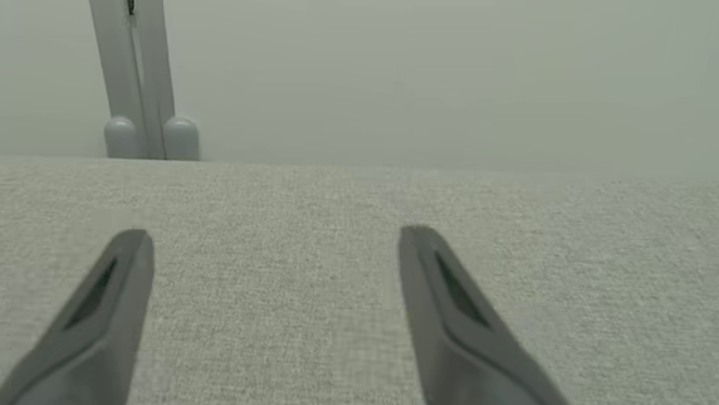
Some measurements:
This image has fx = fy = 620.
Compare the depth of the spot at <538, 77> and the spot at <263, 366>; which is closer to the camera?
spot at <263, 366>

How far back is the spot at <282, 147> relative to the spot at <670, 264>, as seen by the camera? [metres] Number only.
0.407

How far does the spot at <676, 312> sit from the spot at <282, 147>? [metres] Number only.
0.500

How far does the camera sit from the spot at <244, 105>? [metres] Number only.
0.683

Check which of the spot at <185, 0> and the spot at <676, 312> is farther from the camera.
spot at <185, 0>

